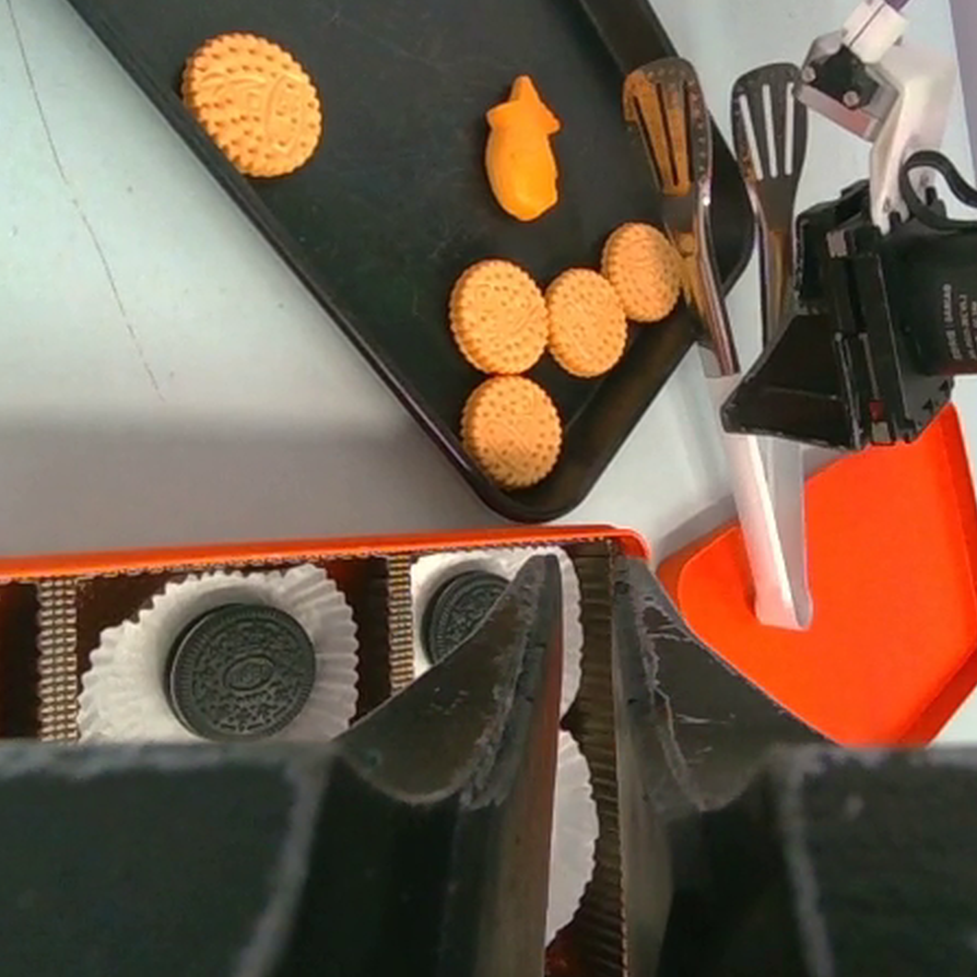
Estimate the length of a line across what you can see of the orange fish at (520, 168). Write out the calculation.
Real span ~ 6.4 cm
Opposite edges: (519, 219), (524, 77)
Span in the image = sqrt((524 - 519)**2 + (219 - 77)**2) = 142 px
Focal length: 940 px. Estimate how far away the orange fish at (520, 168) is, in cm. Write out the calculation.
Distance = focal length * real span / span in the image = 940 * 6.4 / 142 = 42.4 cm
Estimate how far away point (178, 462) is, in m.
0.311
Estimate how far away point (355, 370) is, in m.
0.359
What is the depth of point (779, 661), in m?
0.528
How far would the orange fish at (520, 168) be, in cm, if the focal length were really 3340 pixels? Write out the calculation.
Distance = focal length * real span / span in the image = 3340 * 6.4 / 142 = 150.5 cm
